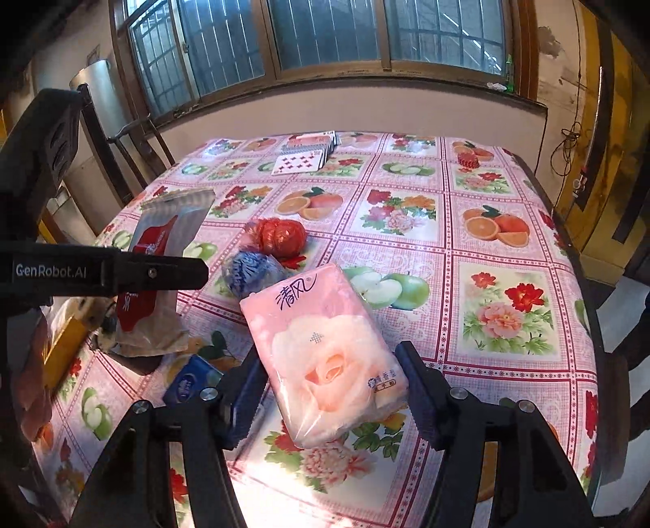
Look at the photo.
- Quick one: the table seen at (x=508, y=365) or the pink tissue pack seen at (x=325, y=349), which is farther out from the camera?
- the table
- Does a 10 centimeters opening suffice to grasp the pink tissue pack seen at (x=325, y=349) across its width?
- yes
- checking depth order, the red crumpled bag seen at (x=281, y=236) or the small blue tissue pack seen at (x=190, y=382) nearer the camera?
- the small blue tissue pack
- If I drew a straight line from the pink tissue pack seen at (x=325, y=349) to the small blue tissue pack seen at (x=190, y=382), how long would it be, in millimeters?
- about 127 millimeters
